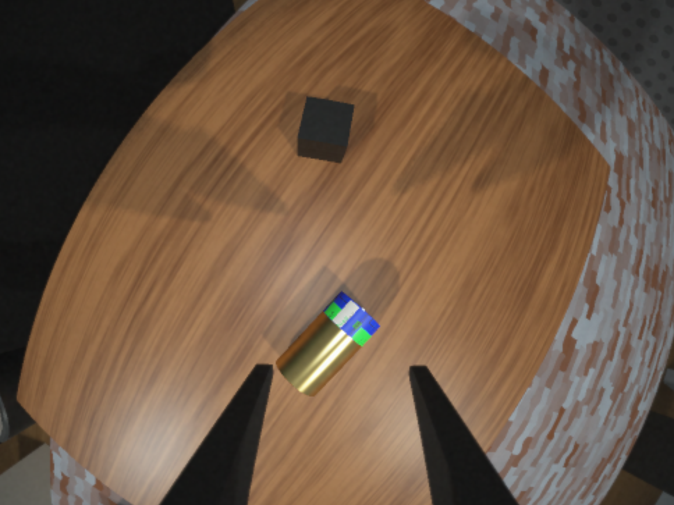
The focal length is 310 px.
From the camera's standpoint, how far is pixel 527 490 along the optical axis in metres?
0.217

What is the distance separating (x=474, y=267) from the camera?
0.218 meters

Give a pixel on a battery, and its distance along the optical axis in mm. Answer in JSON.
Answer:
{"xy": [326, 345], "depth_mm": 170}

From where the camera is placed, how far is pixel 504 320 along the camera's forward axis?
0.219m

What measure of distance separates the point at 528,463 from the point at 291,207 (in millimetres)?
331

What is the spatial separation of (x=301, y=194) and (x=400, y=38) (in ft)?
0.558

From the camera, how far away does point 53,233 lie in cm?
42.0

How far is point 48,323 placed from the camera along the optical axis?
0.575ft

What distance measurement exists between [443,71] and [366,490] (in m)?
0.357

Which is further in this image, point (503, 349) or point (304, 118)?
point (503, 349)

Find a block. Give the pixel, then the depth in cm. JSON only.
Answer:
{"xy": [325, 130], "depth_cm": 17.9}

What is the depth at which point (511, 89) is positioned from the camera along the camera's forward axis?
0.235 m

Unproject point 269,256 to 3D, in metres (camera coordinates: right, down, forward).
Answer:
(-0.045, 0.003, 0.201)

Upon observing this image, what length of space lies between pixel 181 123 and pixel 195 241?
0.092 m

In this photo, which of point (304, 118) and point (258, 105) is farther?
point (258, 105)

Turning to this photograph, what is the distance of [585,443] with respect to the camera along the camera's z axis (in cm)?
22.9

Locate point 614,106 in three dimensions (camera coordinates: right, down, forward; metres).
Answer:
(0.371, -0.201, 0.263)

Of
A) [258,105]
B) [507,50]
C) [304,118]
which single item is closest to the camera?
[304,118]

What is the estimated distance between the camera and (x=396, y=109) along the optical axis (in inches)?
8.59
